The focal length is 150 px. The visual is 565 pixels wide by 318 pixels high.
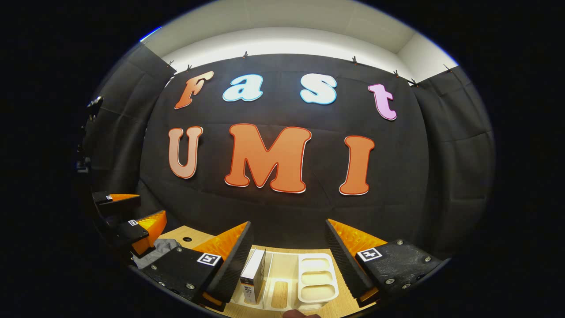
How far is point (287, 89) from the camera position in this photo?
1.921 feet

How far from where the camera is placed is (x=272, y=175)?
0.588 metres

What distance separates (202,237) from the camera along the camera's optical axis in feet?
1.985

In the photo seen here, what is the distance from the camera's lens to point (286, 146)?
577 millimetres

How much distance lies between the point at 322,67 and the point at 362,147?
0.517 metres

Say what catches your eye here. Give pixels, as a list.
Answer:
- bench (340, 304)
- bookshelf (315, 278)

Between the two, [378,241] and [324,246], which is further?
[324,246]

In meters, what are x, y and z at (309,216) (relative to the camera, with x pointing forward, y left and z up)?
(0.584, -0.116, -0.272)

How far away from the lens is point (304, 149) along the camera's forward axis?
1.884ft

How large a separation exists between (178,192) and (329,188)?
80.9 cm

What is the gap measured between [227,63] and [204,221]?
106.7 centimetres

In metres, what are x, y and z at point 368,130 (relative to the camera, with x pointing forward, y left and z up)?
(0.554, -0.395, 0.171)

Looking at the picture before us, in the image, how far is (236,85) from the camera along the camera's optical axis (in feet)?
2.009

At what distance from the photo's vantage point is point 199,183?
62.8 cm

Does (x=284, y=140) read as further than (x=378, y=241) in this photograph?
Yes

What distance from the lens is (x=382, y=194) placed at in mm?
553

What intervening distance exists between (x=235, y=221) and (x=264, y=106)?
638 mm
